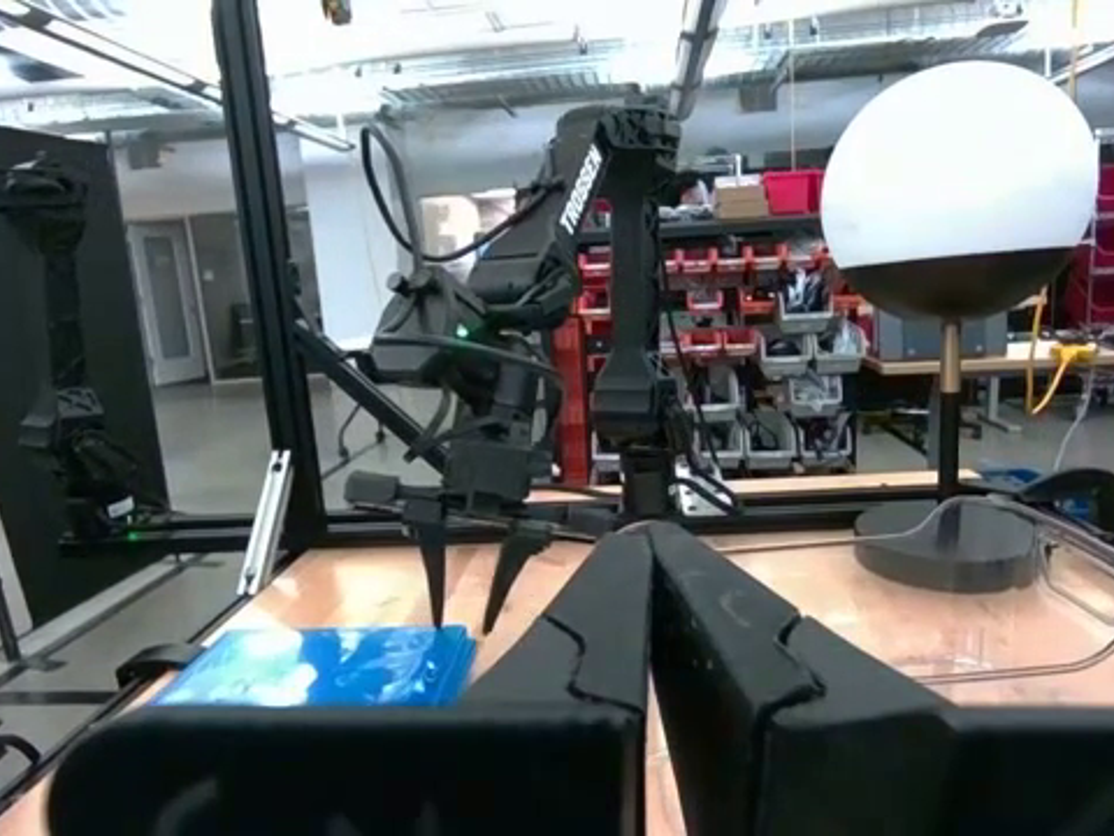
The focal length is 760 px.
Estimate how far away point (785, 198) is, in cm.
216.7
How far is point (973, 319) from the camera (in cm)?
60.9
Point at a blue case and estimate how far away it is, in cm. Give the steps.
Pixel: (370, 665)
Edge pixels: (191, 665), (469, 665)
Span in the image = 469 − 191 = 278 px
True span ≈ 18.5 cm
Depth = focal length × true span / span in the image = 760 × 18.5 / 278 = 50.6 cm
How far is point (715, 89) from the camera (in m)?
4.491
